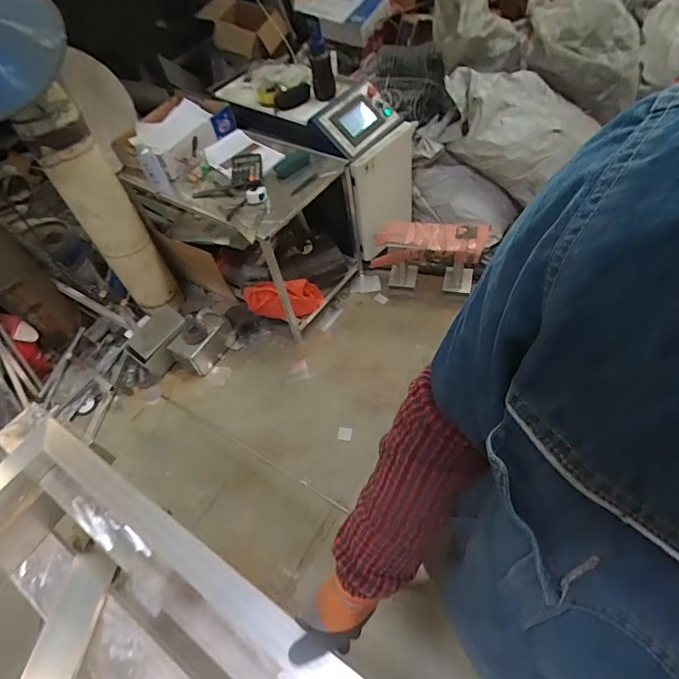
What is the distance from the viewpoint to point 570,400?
21.0 centimetres

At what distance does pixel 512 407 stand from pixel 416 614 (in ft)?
4.590

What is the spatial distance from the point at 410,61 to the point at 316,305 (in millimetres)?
1254

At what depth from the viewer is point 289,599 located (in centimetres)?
139.4

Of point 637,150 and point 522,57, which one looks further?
point 522,57

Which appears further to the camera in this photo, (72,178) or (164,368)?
(164,368)

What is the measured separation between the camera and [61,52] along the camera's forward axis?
125.5 cm

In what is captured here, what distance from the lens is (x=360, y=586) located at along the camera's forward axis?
0.519m

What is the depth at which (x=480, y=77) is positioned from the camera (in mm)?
1851

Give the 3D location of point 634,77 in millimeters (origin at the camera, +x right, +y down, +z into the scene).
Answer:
(1248, -1109, 1918)

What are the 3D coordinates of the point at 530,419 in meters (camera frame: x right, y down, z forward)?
(0.097, 0.040, 0.230)

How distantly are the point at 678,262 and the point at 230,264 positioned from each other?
193.2 cm

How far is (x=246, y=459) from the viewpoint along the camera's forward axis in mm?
1677

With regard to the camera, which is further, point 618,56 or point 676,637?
point 618,56

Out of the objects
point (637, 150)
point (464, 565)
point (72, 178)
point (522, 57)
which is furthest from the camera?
point (522, 57)

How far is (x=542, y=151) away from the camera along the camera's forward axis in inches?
71.52

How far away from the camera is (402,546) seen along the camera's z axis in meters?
0.508

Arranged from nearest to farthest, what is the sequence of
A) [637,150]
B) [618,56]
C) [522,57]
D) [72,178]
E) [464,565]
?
[637,150]
[464,565]
[72,178]
[618,56]
[522,57]

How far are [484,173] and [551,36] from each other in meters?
0.604

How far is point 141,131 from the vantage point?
182.7 cm

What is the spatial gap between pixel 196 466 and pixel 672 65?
2.607 metres

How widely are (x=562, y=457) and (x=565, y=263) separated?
0.092 meters

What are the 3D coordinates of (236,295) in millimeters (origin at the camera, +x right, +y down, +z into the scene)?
(-463, -198, 2042)
